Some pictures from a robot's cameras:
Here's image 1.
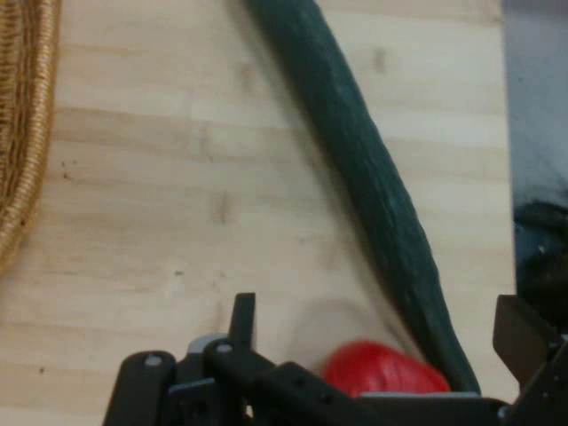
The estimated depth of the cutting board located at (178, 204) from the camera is 35 cm.
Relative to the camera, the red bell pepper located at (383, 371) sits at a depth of 27 cm.
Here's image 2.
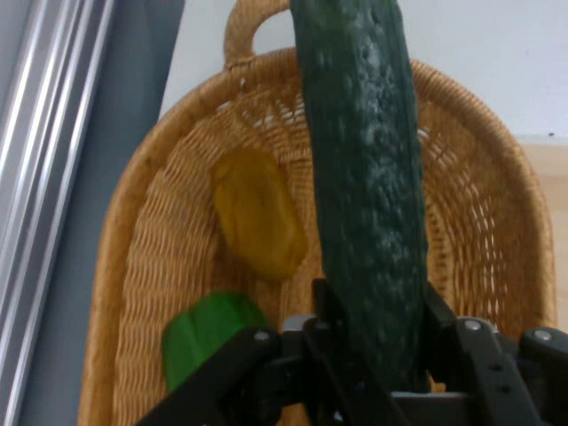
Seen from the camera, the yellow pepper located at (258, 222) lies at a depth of 33 cm.
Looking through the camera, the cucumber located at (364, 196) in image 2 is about 14 cm away.
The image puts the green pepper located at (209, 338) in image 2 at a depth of 32 cm.
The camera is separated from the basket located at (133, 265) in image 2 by 36 cm.
